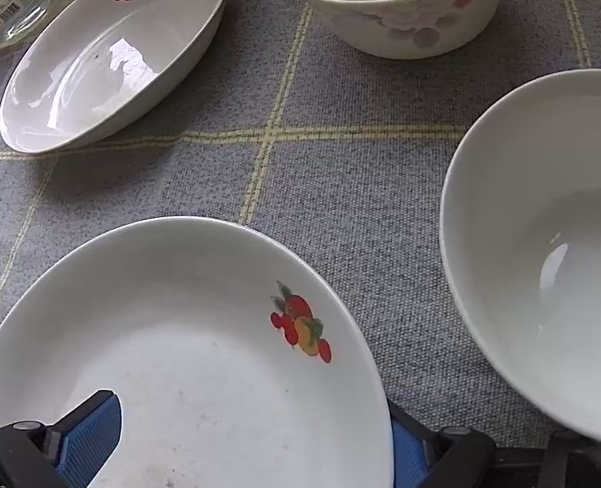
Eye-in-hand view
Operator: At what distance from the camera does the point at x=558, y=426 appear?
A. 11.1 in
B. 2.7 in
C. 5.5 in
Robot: C
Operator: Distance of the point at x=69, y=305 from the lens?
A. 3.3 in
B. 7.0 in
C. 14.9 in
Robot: B
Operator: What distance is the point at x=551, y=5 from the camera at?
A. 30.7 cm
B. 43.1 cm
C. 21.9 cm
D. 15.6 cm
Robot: C
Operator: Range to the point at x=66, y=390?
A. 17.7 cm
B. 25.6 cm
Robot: A
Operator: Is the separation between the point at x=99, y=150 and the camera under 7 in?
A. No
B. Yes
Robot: A
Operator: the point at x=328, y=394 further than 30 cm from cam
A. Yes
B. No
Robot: B
